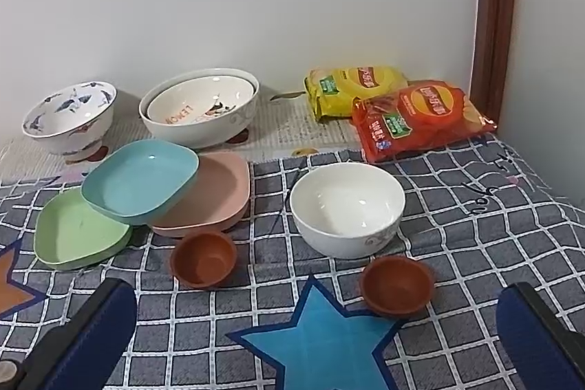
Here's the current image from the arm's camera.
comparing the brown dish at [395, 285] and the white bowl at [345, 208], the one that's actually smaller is the brown dish.
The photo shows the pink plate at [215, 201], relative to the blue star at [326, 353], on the left.
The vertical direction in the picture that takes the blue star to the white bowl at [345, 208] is up.
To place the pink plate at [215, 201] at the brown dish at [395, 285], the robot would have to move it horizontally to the right in the image.
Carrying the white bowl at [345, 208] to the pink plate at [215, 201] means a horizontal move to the left in the frame.
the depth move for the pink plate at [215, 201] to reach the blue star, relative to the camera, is closer
